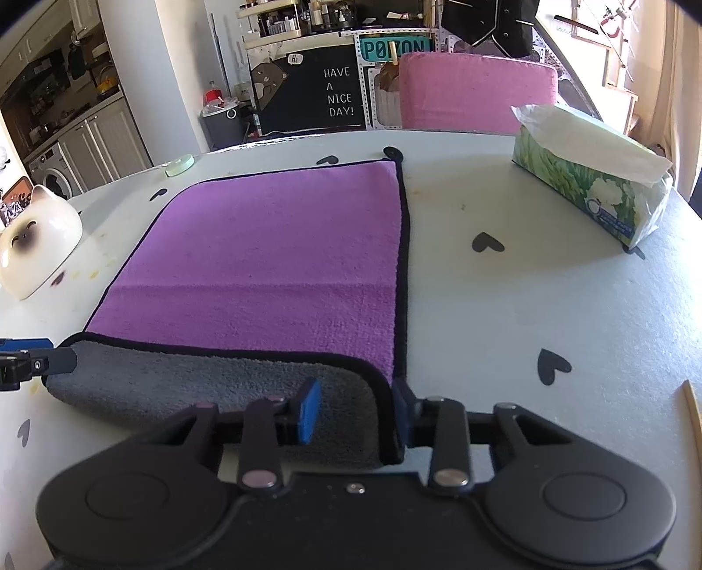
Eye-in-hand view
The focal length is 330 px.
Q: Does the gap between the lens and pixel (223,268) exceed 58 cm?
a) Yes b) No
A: b)
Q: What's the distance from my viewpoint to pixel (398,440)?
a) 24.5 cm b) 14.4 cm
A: b)
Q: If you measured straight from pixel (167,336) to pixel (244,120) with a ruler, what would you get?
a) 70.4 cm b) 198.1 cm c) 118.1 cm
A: b)
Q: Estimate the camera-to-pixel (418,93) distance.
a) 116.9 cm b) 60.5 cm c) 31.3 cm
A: a)
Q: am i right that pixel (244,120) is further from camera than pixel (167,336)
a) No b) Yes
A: b)
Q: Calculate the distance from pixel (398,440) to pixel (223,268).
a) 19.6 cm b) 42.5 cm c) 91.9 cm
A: a)
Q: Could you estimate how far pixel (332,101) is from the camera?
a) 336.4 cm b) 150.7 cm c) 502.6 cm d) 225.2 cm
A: b)
